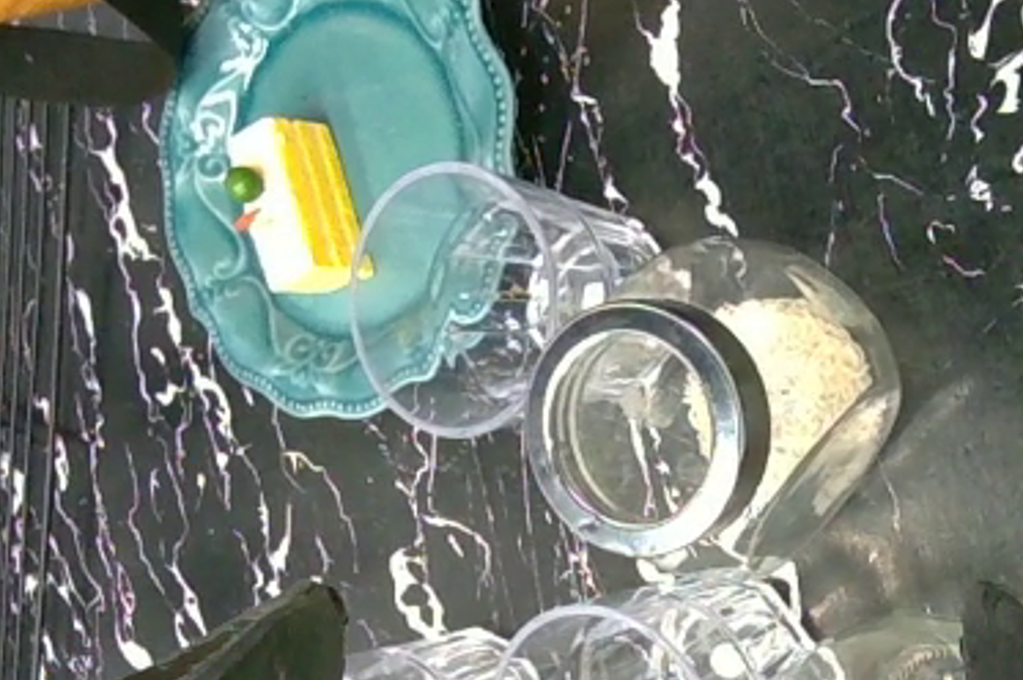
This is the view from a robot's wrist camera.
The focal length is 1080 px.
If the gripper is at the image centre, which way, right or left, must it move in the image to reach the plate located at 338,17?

Left

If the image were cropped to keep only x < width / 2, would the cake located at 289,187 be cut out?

No

